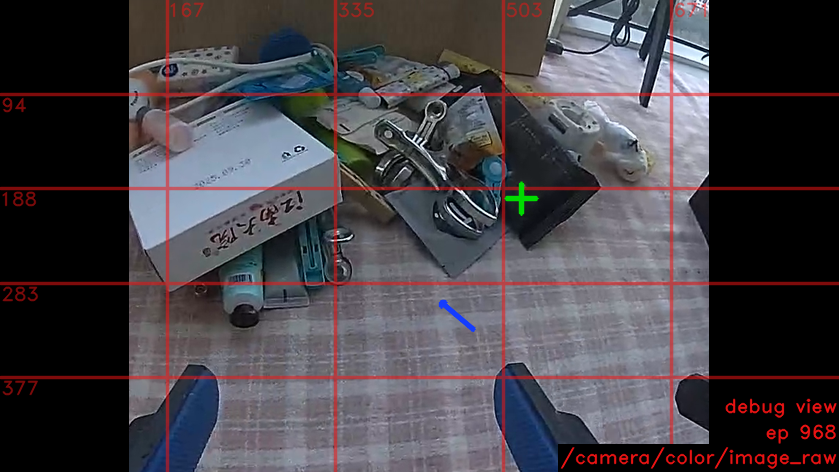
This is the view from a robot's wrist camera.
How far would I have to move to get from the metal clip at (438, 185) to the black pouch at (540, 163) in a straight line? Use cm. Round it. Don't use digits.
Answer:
nine centimetres
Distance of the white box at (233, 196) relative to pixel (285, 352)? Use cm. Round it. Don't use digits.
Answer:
nine centimetres
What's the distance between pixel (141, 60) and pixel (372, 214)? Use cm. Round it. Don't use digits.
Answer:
twenty-nine centimetres
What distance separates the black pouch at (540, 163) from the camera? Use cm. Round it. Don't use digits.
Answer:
thirty-three centimetres
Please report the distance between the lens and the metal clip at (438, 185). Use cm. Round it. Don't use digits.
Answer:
thirty-one centimetres
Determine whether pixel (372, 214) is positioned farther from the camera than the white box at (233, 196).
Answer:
yes
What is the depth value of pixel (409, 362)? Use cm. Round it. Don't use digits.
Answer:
twenty-six centimetres
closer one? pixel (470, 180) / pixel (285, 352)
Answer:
pixel (285, 352)
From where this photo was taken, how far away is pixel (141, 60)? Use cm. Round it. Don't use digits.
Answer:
thirty-seven centimetres
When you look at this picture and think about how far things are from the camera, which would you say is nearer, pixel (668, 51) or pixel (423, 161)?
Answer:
pixel (423, 161)
